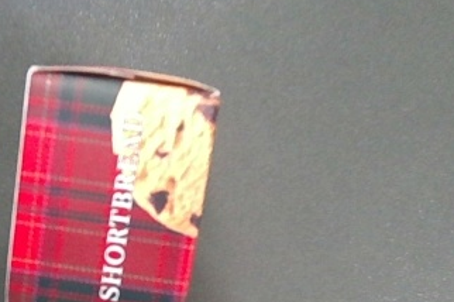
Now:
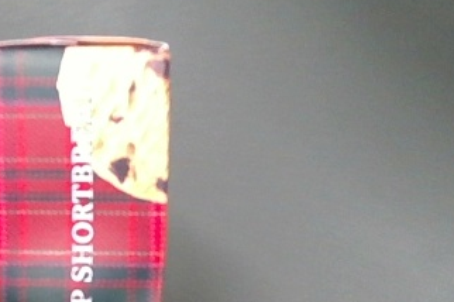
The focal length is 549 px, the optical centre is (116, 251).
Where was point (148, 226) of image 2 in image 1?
moved
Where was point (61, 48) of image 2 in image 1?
moved
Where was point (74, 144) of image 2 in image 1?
moved
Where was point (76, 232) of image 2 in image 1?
moved
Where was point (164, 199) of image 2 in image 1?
moved
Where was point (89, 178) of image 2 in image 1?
moved
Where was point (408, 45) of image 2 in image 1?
out of view
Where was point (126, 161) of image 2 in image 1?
moved
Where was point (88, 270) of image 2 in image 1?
moved
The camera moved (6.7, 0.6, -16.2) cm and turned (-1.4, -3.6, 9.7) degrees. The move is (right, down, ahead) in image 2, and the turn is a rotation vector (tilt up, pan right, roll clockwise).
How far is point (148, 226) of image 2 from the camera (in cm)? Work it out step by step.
Same point in image 1: it moved, so can't triangulate
Estimated depth ~ 9.9 cm
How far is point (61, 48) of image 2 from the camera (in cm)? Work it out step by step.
Same point in image 1: it moved, so can't triangulate
Estimated depth ~ 9.2 cm
